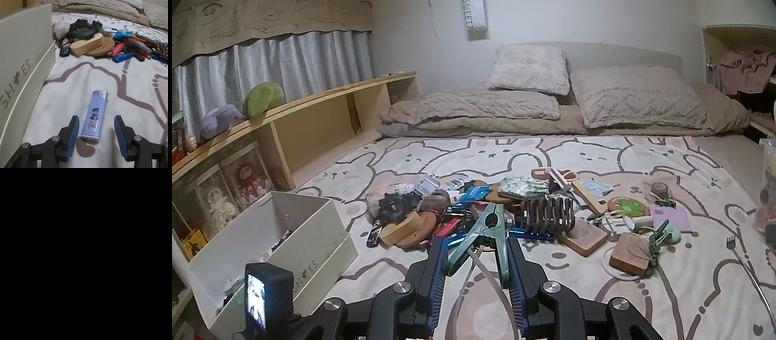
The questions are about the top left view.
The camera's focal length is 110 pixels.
Any idea how wide the purple lighter at x=94, y=115 is? (Unit: m) A rough figure will do. Just the number.
0.02

What's the spatial distance between the bed sheet at x=156, y=111 and the purple lighter at x=94, y=115? (Unit: m) A rough figure will do. Just the number.
0.11

How far does the camera sit from the bed sheet at x=156, y=111? (Unit: m) A rough figure will do. Just the number.
0.16

